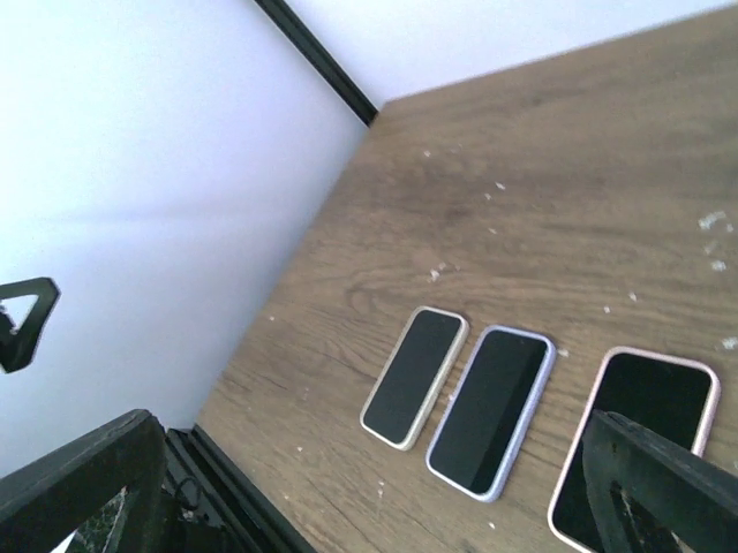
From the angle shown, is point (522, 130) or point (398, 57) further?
point (398, 57)

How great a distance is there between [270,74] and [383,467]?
0.71 meters

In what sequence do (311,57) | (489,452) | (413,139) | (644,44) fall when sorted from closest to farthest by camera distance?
(489,452) < (644,44) < (413,139) < (311,57)

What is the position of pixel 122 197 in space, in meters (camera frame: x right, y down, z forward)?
(-0.384, -0.124, 0.702)

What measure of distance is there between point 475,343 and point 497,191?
21.4cm

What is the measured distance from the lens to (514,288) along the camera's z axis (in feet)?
1.53

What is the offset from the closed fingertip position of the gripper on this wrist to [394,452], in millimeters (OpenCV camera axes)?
(27, 144, 361)

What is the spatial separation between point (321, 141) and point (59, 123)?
0.45 meters

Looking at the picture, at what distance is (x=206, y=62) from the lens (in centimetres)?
75.8

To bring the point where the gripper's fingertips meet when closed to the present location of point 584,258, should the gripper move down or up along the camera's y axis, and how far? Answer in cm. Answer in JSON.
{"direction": "up", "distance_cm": 5.2}

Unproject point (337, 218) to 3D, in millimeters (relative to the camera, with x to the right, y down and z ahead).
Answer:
(-52, -102, 790)

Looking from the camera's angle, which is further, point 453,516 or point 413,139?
point 413,139

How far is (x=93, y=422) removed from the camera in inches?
27.99

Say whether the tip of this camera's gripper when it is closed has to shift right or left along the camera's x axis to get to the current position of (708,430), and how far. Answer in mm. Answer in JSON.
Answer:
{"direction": "right", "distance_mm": 228}

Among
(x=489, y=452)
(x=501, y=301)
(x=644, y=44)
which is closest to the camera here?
(x=489, y=452)

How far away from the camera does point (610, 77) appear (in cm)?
53.9

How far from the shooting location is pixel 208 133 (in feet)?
2.53

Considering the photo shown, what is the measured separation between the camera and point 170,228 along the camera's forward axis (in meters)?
0.75

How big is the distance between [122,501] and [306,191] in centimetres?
85.0

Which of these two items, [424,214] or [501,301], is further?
[424,214]

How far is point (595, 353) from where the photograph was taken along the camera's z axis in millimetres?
378

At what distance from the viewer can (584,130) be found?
1.710ft

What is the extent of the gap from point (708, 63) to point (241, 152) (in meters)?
0.68

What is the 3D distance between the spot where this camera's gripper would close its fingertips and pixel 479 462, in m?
0.33

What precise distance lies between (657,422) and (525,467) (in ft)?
0.35

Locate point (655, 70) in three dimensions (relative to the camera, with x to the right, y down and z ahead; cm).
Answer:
(32.4, -23.1, 49.9)

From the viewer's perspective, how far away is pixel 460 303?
0.50 metres
